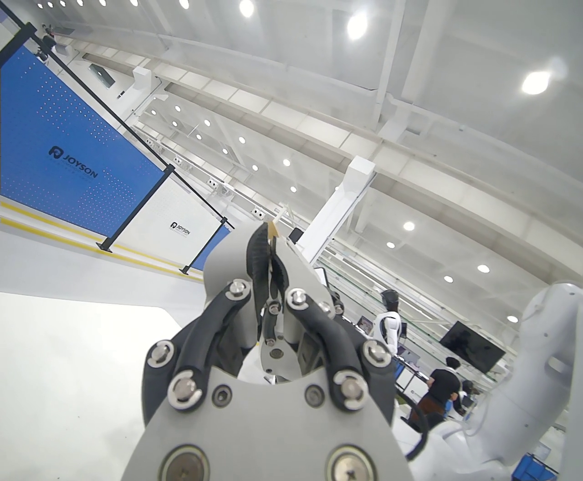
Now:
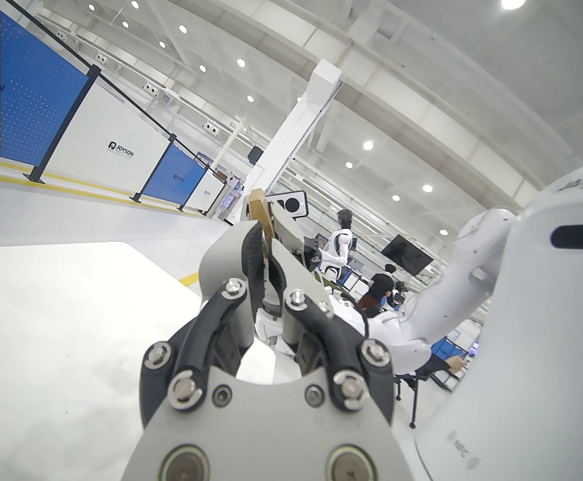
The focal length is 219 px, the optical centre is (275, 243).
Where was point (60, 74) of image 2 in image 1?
[143, 169]
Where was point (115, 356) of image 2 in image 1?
[121, 429]
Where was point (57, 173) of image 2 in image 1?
[124, 244]
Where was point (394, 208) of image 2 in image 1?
[449, 291]
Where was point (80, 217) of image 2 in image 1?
[134, 284]
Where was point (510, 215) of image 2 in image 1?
[576, 289]
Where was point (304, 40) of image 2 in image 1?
[340, 143]
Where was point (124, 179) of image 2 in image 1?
[177, 253]
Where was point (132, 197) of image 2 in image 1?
[181, 270]
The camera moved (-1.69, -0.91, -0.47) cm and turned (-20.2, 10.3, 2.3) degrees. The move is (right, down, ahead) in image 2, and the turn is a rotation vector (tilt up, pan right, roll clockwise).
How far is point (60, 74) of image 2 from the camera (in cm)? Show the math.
In image 1: (143, 169)
Lens distortion: too large to triangulate
Estimated depth ≈ 145.9 cm
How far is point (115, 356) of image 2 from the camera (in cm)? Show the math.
In image 1: (121, 429)
Lens distortion: too large to triangulate
Estimated depth ≈ 34.0 cm
